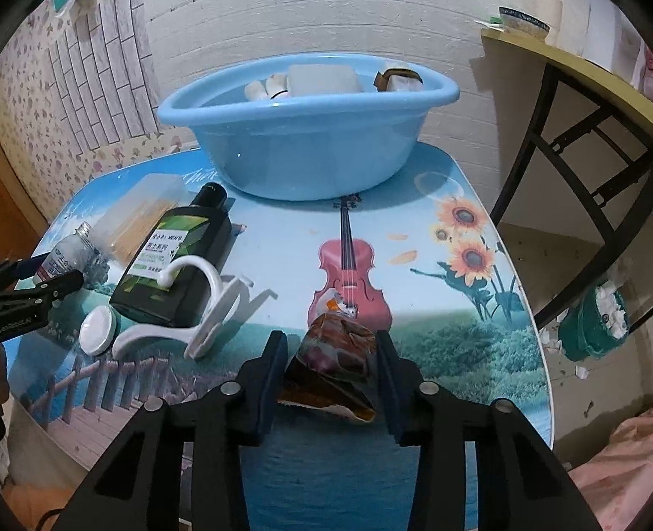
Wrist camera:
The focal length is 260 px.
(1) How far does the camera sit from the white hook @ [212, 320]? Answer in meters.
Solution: 0.120 meters
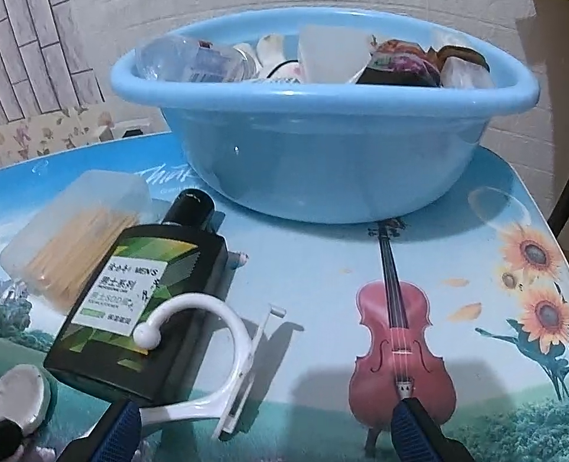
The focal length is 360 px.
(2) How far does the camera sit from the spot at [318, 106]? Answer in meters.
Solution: 0.111 meters
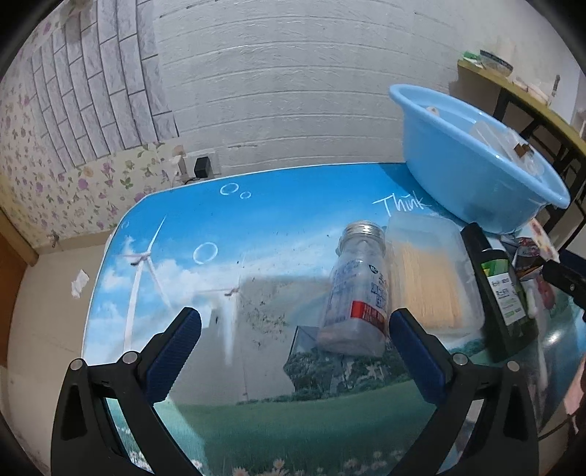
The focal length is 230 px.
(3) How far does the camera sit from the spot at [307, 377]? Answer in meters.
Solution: 0.113 meters
